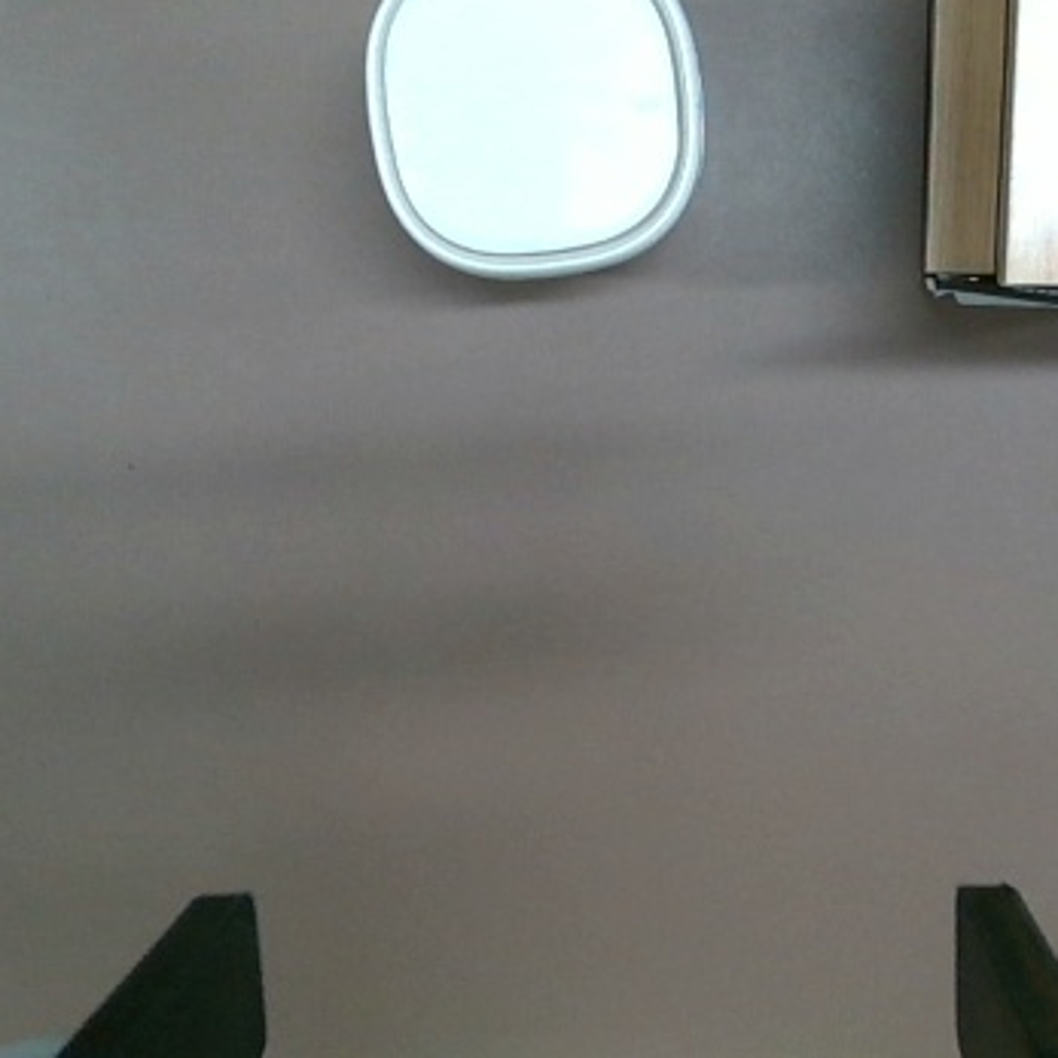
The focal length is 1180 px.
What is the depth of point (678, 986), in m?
0.69
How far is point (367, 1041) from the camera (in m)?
0.69
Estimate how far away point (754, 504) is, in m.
0.63
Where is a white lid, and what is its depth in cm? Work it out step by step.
Position in the image: (535, 74)
Opposite edges: (369, 114), (698, 96)
Apparent span = sqrt((698 - 369)^2 + (114 - 96)^2) = 329 px
Actual span ≈ 13.1 cm
Depth = focal length * actual span / apparent span = 1180 * 13.1 / 329 = 47.0 cm
